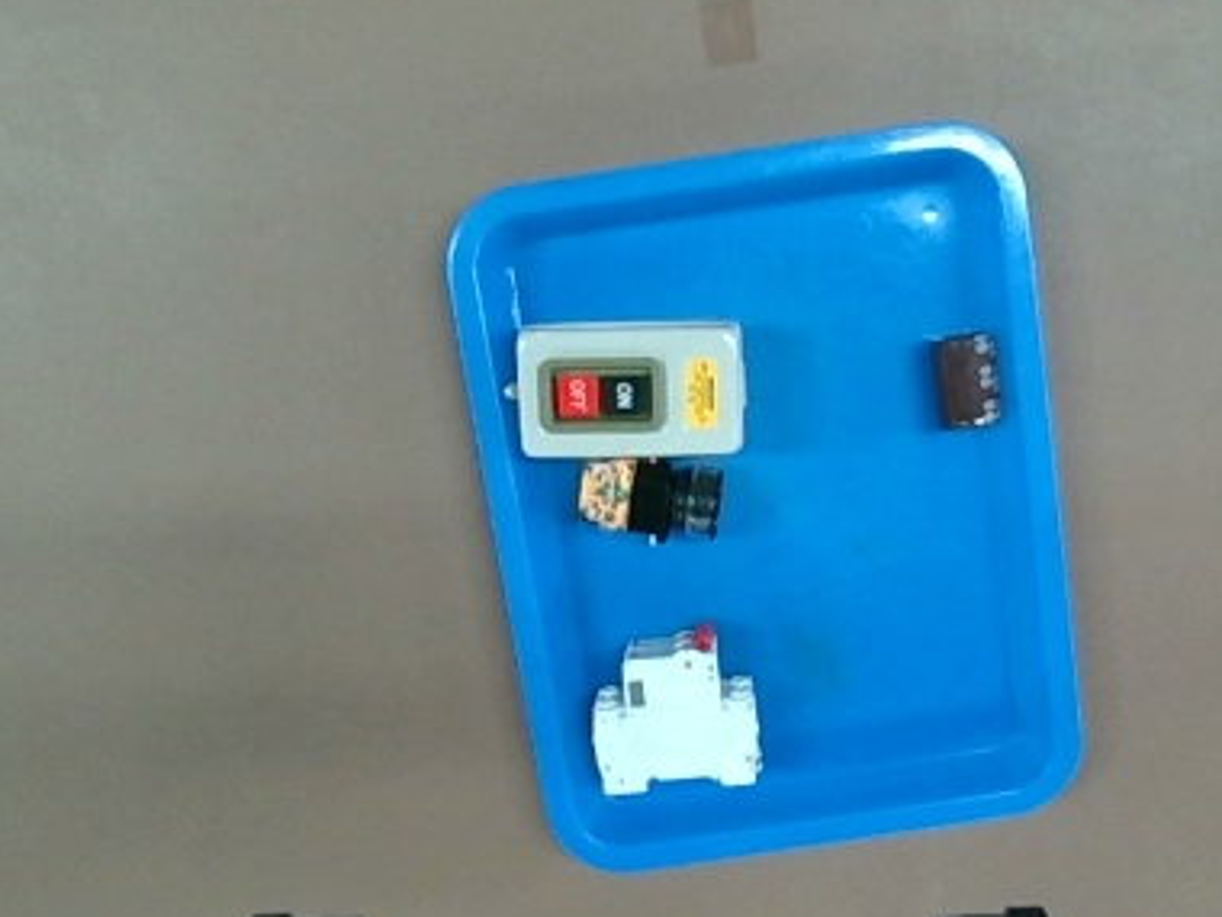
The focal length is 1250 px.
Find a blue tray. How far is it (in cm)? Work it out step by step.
Location: (885, 567)
Edges: (724, 154), (828, 841)
Span in pixels = sqrt((828 - 724)^2 + (841 - 154)^2) = 695 px
True span ≈ 33.0 cm
Distance = focal length * true span / span in pixels = 1250 * 33.0 / 695 = 59.4 cm
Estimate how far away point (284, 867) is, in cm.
63.8
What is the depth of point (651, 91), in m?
0.57
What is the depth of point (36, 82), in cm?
56.4
